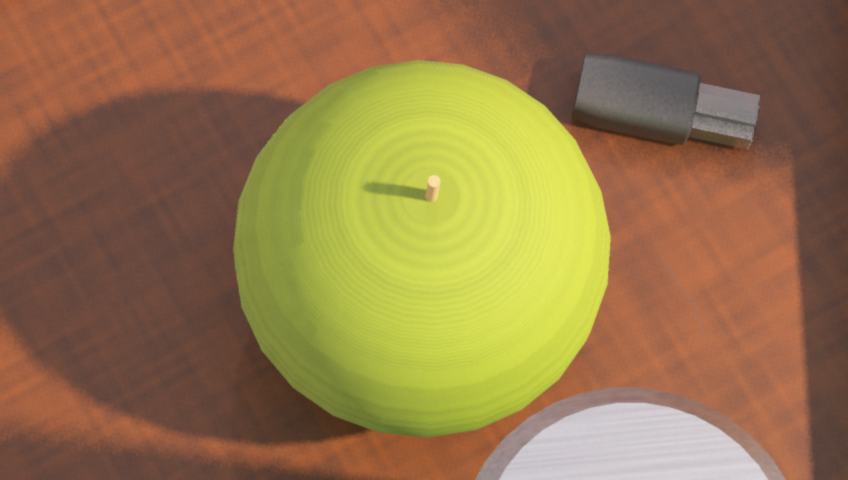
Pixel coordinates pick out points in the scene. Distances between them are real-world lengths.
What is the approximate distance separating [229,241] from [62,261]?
0.039 metres

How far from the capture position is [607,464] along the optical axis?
1.671ft

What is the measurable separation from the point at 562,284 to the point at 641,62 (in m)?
0.091

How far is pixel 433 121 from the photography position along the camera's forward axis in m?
0.578

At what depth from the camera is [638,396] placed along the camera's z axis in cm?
51.5

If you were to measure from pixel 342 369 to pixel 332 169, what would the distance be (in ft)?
0.139

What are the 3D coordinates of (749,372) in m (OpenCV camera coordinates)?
(0.076, 0.031, 0.643)

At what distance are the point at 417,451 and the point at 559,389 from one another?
1.44 inches

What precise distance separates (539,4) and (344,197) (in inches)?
4.55

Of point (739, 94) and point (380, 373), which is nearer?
point (380, 373)

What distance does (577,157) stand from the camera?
0.595 metres

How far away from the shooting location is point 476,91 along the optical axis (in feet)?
1.928

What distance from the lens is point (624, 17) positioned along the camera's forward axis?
667mm

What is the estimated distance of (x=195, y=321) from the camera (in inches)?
25.16

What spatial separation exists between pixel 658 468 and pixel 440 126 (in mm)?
103

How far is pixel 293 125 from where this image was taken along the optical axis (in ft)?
1.944

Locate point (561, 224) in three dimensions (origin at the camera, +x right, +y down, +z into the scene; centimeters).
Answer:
(2.9, -0.3, 57.9)

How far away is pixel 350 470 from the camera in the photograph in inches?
24.83

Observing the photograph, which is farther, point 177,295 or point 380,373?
point 177,295

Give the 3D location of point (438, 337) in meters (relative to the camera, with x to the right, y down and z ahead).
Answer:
(0.003, 0.020, 0.571)

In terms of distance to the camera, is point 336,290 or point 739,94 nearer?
point 336,290
